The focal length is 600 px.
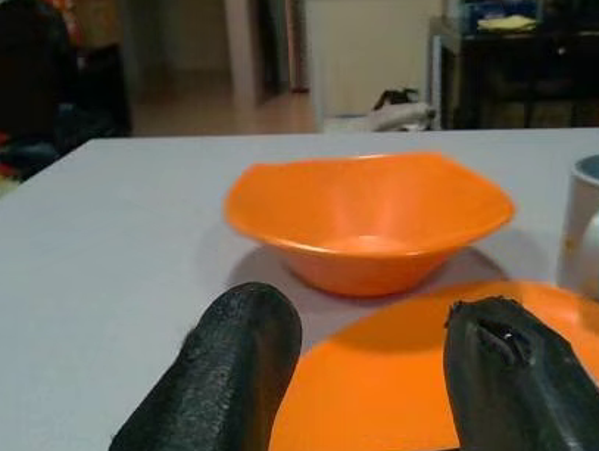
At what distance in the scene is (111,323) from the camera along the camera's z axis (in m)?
0.376

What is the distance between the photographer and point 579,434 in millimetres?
60

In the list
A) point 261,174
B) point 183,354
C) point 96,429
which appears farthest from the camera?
point 261,174

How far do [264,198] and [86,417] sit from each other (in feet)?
0.636

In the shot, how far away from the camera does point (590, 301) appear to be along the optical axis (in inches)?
13.34

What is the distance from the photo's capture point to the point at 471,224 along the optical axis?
396 mm

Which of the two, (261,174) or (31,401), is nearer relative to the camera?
(31,401)

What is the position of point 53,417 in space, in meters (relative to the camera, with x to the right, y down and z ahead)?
(-0.122, 0.096, 0.295)

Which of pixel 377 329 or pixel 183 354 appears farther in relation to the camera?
pixel 377 329

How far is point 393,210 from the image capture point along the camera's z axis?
449mm

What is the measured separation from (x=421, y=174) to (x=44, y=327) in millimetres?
282

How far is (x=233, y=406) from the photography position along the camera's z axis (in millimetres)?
64

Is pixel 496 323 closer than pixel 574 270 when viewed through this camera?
Yes

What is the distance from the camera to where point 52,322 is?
0.382 m

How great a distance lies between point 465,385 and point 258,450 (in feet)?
0.119

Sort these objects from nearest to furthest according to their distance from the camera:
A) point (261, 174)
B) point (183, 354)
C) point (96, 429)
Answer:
1. point (183, 354)
2. point (96, 429)
3. point (261, 174)

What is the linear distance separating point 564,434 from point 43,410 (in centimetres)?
29.5

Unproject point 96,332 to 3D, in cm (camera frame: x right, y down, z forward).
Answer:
(-12.5, 6.6, 36.7)

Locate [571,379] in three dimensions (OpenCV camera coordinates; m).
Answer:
(0.031, 0.018, 0.067)

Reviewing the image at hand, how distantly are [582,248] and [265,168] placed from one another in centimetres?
22.8

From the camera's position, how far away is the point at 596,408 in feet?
0.207

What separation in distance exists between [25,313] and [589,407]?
39.5 cm

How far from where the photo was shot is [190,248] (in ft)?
1.546
